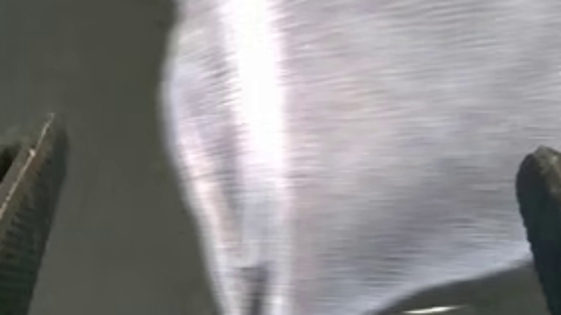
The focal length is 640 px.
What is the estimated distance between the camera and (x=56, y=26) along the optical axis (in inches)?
9.58

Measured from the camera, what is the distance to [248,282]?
0.923ft

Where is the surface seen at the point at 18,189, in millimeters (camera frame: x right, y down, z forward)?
(-43, 5, 101)

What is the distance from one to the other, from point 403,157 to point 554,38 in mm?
74

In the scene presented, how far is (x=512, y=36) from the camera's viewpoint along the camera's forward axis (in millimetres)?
262

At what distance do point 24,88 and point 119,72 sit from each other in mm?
38

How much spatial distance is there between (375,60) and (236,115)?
0.058m

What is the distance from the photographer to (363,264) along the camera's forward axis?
285 millimetres

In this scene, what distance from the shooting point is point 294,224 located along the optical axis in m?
0.276

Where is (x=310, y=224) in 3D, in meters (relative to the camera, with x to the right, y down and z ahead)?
(0.012, 0.029, 0.277)

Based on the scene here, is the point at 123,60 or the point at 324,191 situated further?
the point at 324,191

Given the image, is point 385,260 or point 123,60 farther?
point 385,260

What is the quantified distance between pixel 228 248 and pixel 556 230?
17.9cm

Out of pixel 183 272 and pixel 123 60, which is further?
pixel 183 272

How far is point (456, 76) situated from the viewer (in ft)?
0.864

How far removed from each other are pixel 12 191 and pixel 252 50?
6.24 inches

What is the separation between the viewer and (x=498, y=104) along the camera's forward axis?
0.888 ft

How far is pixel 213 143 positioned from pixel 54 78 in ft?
0.221

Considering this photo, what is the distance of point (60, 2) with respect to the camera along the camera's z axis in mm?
241

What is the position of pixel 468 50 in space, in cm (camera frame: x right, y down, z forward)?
(7.3, -4.1, 26.0)

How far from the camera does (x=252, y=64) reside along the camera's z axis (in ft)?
0.821
